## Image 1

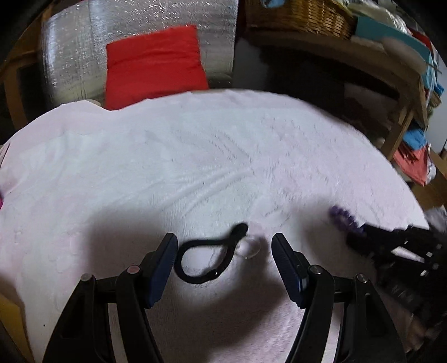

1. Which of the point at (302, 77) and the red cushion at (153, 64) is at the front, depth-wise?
The red cushion at (153, 64) is closer.
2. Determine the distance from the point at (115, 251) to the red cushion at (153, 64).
Roughly 65.6 centimetres.
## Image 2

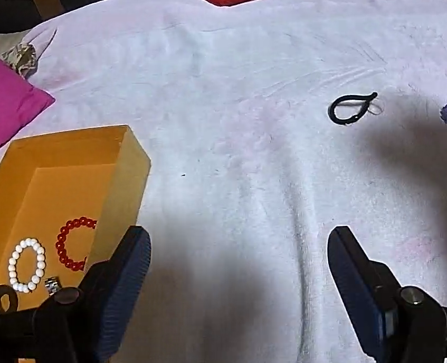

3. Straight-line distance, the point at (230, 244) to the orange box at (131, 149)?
It comes to 14.1 centimetres.
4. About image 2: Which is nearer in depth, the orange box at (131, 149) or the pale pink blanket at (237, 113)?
Pretty sure it's the orange box.
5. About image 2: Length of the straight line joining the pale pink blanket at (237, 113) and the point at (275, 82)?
I get 7.8 centimetres.
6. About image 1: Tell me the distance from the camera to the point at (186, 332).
I'd estimate 9.2 centimetres.
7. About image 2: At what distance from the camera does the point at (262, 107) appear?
Around 40.1 centimetres.
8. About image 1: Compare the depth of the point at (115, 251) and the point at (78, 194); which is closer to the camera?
The point at (115, 251) is closest.
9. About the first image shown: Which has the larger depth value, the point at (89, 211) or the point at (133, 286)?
The point at (89, 211) is further.
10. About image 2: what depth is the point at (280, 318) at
That's 24.6 centimetres.
